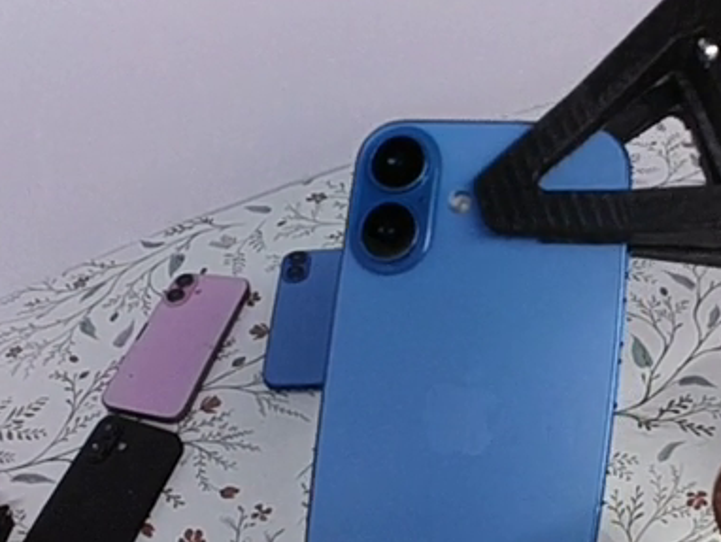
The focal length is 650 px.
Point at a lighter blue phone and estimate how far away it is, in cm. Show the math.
Location: (474, 359)
Edges: (322, 393), (610, 432)
Span in pixels = √((610 - 322)² + (432 - 393)²) = 291 px
Actual span ≈ 7.0 cm
Distance = focal length × actual span / span in pixels = 650 × 7.0 / 291 = 15.6 cm
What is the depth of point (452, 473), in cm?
14.6
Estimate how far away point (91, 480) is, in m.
0.363
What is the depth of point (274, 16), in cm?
52.8
